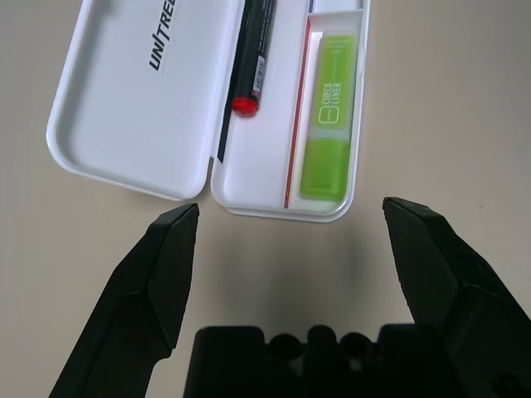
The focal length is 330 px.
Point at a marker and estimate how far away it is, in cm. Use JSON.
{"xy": [250, 82], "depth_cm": 20.6}
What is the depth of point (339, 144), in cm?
19.6
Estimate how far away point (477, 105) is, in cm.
18.8
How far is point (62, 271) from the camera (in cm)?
22.1
